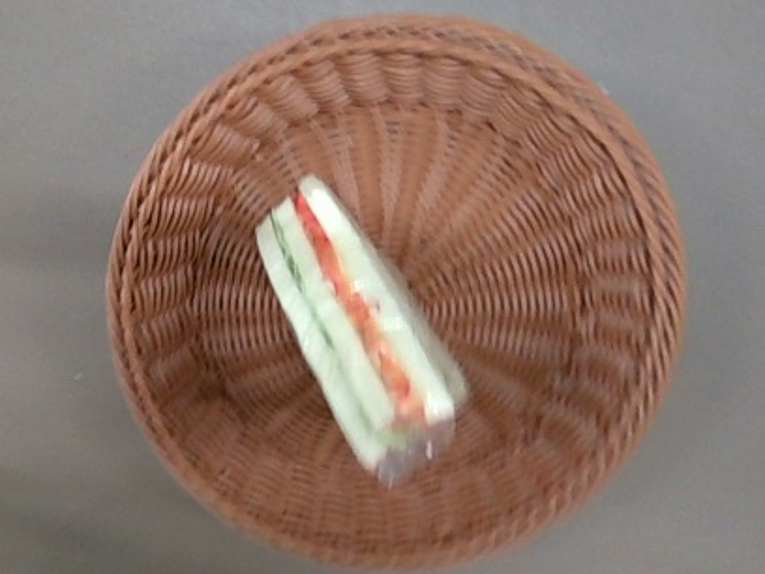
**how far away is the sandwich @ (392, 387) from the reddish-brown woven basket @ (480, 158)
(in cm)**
14.6

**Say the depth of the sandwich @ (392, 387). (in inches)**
12.4

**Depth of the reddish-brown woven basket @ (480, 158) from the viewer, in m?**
0.381

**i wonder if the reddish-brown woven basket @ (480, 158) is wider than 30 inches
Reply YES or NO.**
NO

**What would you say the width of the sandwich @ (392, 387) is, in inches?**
2.3

